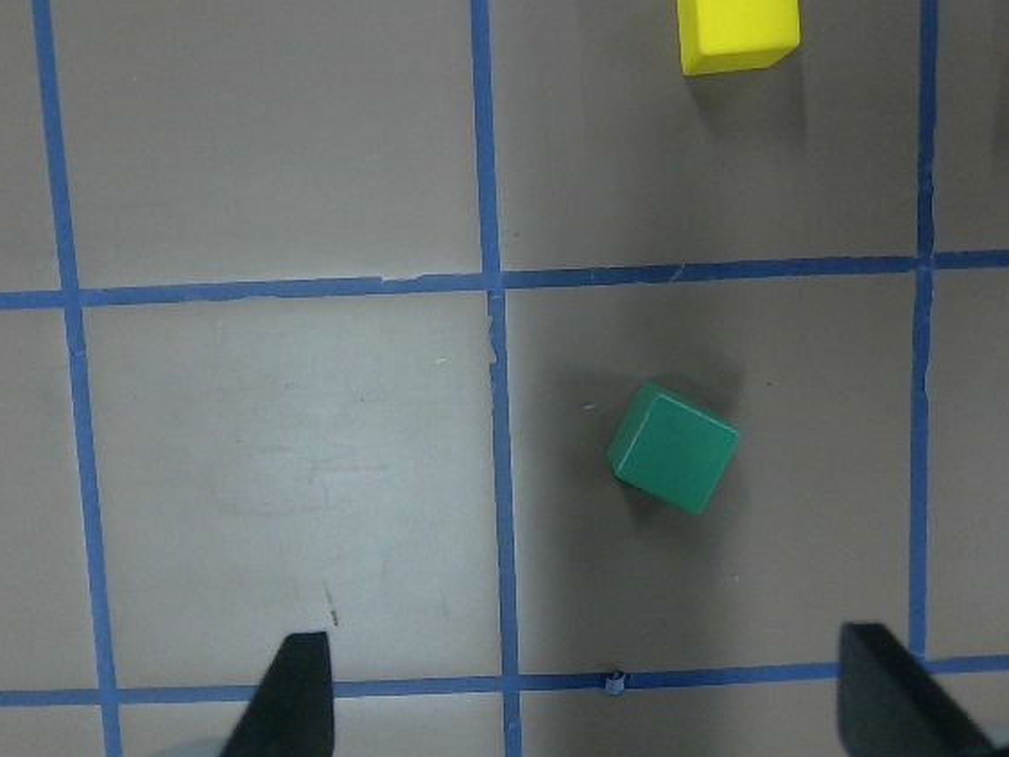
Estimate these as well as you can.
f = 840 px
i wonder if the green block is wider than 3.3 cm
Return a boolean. true
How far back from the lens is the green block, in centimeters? 44.2 cm
